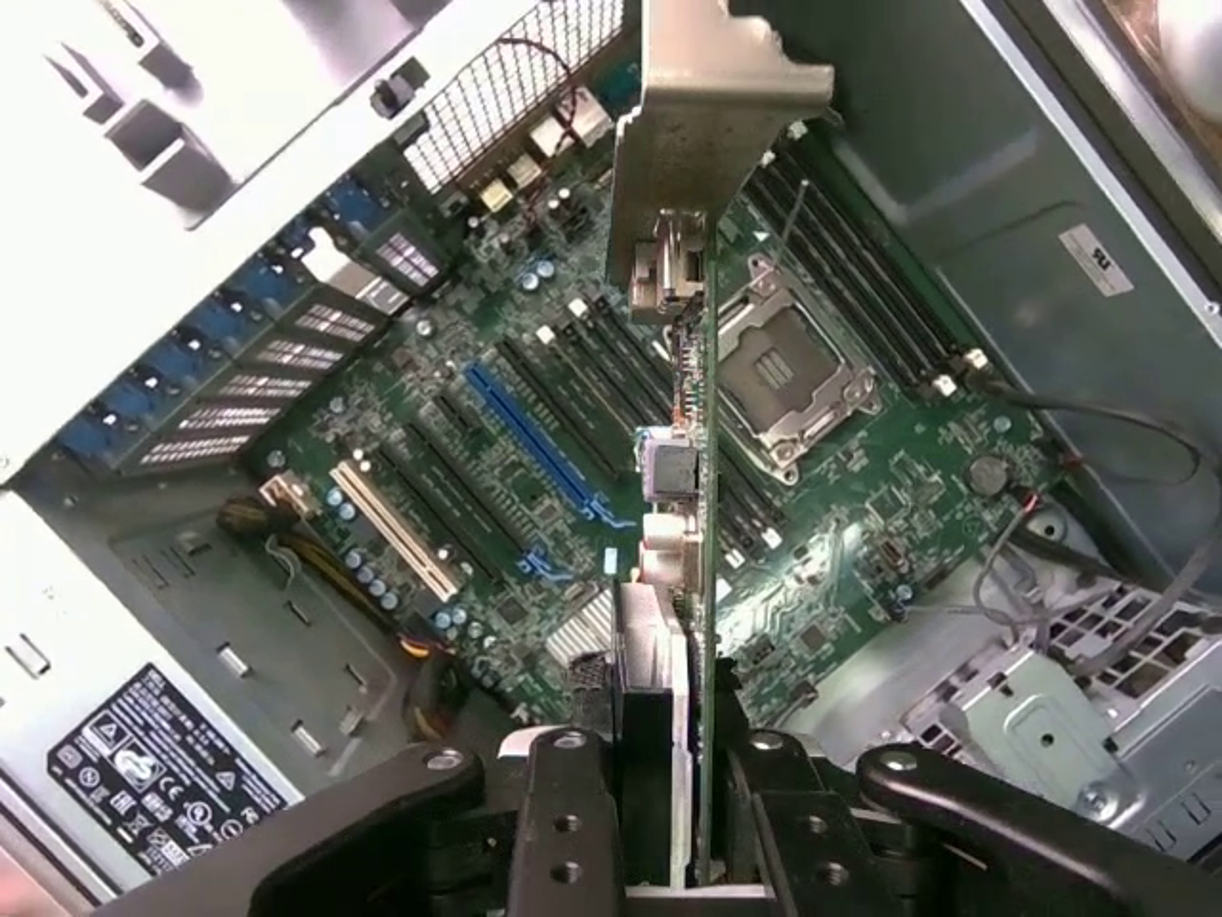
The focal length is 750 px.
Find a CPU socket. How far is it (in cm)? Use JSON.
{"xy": [791, 386], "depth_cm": 38.1}
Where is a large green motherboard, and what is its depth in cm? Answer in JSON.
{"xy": [489, 419], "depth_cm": 38.0}
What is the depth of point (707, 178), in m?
0.113
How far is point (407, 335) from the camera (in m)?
0.377
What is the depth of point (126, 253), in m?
0.386
